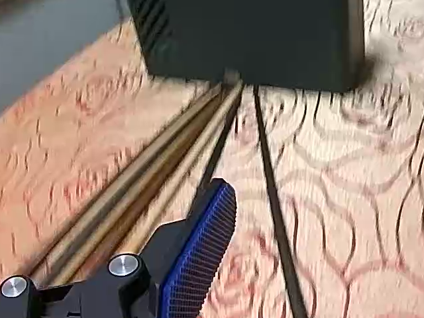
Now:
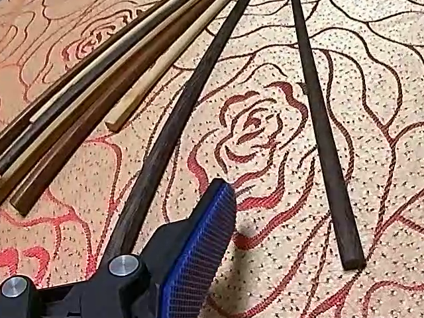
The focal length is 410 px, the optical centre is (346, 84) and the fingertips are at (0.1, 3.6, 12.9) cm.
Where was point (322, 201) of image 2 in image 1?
out of view
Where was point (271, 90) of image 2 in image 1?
[248, 242]
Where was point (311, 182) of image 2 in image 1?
out of view
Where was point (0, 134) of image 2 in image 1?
[22, 271]
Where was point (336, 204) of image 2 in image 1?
out of view
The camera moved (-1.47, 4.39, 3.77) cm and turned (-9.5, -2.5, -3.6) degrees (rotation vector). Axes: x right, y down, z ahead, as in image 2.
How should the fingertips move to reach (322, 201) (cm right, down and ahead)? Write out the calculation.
Match in image 1: out of view, so can't triangulate
Depth ~ 13.9 cm
Right of the camera ~ -0.9 cm
Down from the camera ~ 4.1 cm
Offset = (right, down, depth) - fingertips = (-0.9, 4.1, 13.9) - (0.1, 3.6, 12.9) = (-1.0, 0.5, 1.0) cm
Would the fingertips close on that exact spot? maybe
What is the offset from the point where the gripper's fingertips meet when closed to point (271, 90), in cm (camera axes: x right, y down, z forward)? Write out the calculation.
Match in image 1: (248, 242)
Lens distortion: too large to triangulate
Depth ~ 18.5 cm
Right of the camera = (x - centre x) * depth / focal length = (271 - 346) * 18.5 / 410 = -3.4 cm
Down from the camera = (y - centre y) * depth / focal length = (90 - 84) * 18.5 / 410 = 0.3 cm
Offset = (right, down, depth) - fingertips = (-3.4, 0.3, 18.5) - (0.1, 3.6, 12.9) = (-3.5, -3.3, 5.6) cm
Would the fingertips close on that exact spot? no
